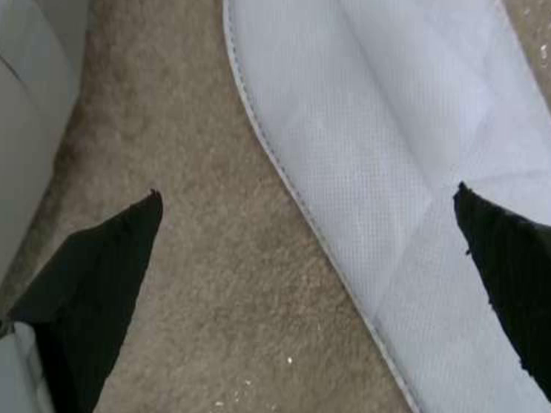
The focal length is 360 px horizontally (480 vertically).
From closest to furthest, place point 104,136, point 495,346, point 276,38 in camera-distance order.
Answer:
point 495,346, point 276,38, point 104,136

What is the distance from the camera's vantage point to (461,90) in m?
0.147

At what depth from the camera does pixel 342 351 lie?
16.7cm

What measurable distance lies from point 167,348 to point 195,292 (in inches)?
1.07

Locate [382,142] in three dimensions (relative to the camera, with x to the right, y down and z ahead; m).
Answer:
(0.046, -0.021, 0.156)

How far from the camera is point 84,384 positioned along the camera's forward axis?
0.077m

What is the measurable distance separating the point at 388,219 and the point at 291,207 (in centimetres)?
4.6

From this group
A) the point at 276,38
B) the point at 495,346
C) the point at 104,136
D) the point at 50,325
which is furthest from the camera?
the point at 104,136

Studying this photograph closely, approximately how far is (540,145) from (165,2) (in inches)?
7.23

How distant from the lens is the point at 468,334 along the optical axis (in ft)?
0.482

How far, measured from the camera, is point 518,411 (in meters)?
0.142

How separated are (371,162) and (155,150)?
113 mm

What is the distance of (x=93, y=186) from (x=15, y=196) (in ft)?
0.126

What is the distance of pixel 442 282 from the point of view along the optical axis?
149 mm

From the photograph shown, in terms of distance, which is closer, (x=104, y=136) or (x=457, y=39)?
(x=457, y=39)

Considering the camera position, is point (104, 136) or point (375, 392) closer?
point (375, 392)

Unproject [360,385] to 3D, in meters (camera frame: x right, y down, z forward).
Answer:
(0.039, 0.061, 0.164)

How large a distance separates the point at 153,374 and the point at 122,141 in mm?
96

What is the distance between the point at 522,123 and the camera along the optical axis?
14.3 centimetres

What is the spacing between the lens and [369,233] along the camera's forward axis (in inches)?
6.19

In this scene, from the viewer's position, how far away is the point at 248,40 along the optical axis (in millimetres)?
174

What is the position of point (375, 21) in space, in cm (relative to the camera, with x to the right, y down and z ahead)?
(4.3, -6.0, 15.6)

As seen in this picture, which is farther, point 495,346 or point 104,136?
point 104,136
